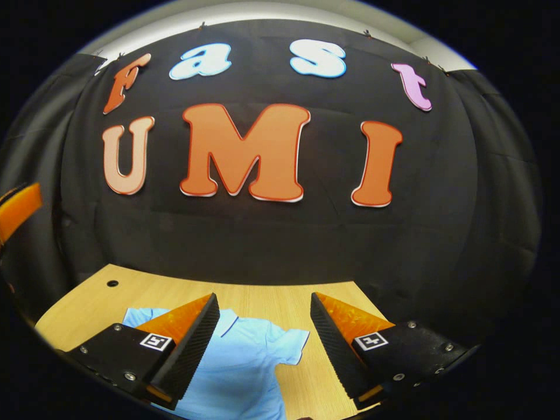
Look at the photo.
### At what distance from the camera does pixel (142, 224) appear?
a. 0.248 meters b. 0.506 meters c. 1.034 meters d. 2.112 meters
b. 0.506 meters

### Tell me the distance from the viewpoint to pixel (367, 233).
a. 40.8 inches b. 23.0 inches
b. 23.0 inches

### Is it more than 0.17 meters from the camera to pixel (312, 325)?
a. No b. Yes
b. Yes

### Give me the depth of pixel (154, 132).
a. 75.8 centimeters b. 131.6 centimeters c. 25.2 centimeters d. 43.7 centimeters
d. 43.7 centimeters

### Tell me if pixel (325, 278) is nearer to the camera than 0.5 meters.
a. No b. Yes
a. No

